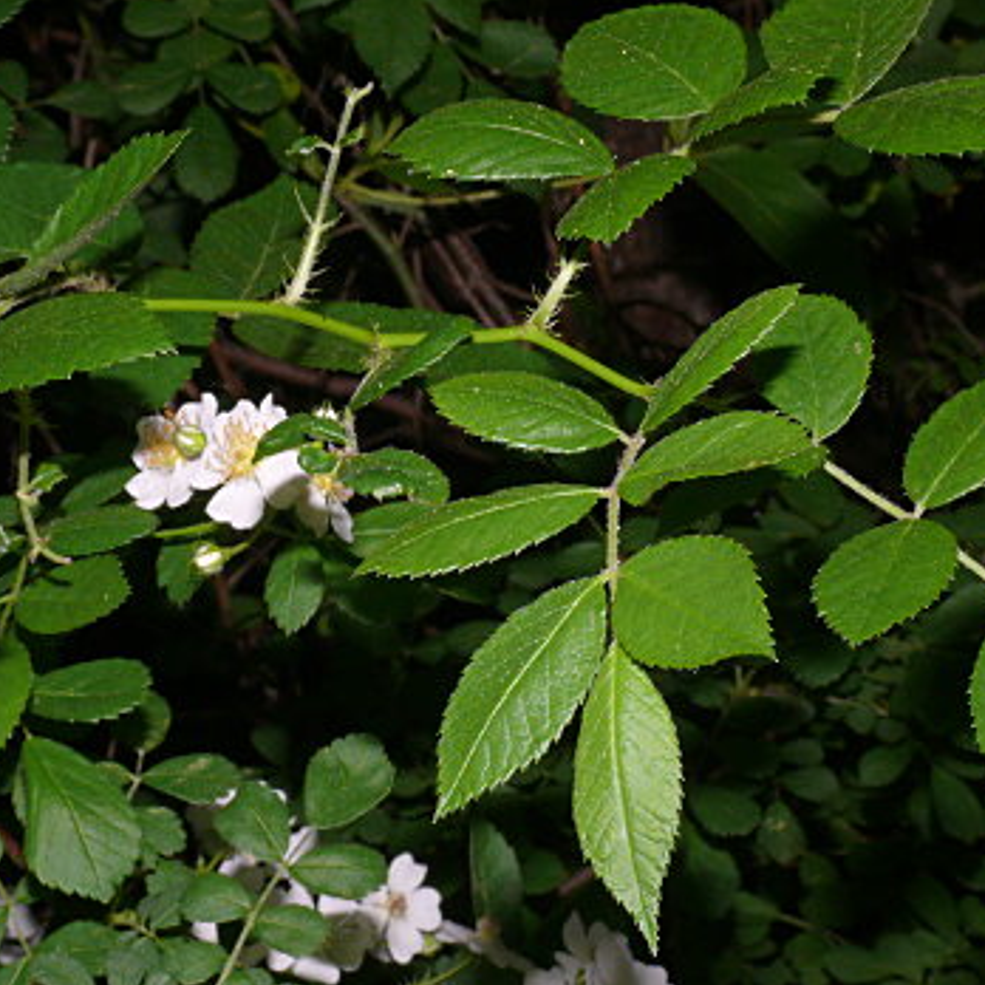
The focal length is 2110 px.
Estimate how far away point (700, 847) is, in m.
0.47
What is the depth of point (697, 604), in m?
0.25
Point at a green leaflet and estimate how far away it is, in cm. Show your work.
Pixel: (629, 788)
Endpoints: (618, 649), (652, 949)
Size in the image = √((652 − 618)² + (949 − 649)²) = 302 px
Physical size ≈ 3.6 cm
Depth = focal length × physical size / size in the image = 2110 × 3.6 / 302 = 25.2 cm
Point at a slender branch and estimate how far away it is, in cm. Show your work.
Pixel: (406, 338)
Endpoints: (151, 298), (649, 389)
Size in the image = √((649 − 151)² + (389 − 298)²) = 506 px
Physical size ≈ 7.0 cm
Depth = focal length × physical size / size in the image = 2110 × 7.0 / 506 = 29.2 cm
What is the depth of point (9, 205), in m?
0.35
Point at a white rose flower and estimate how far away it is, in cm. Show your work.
Pixel: (244, 468)
Endpoints: (244, 527), (247, 403)
Size in the image = √((247 − 244)² + (527 − 403)²) = 124 px
Physical size ≈ 2.0 cm
Depth = focal length × physical size / size in the image = 2110 × 2.0 / 124 = 34.0 cm
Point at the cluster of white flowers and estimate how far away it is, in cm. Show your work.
Pixel: (346, 918)
Endpoints: (193, 924), (442, 921)
Size in the image = √((442 − 193)² + (924 − 921)²) = 249 px
Physical size ≈ 4.8 cm
Depth = focal length × physical size / size in the image = 2110 × 4.8 / 249 = 40.7 cm
